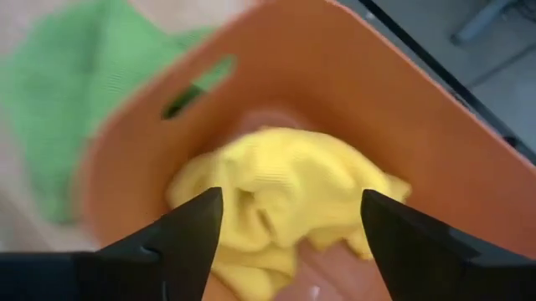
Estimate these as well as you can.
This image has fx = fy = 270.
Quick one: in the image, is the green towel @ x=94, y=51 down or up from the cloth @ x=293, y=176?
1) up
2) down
1
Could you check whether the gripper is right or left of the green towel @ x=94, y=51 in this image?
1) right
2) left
1
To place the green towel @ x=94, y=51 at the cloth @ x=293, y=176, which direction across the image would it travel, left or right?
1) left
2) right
2
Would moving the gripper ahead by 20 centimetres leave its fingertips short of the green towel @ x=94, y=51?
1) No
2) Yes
1
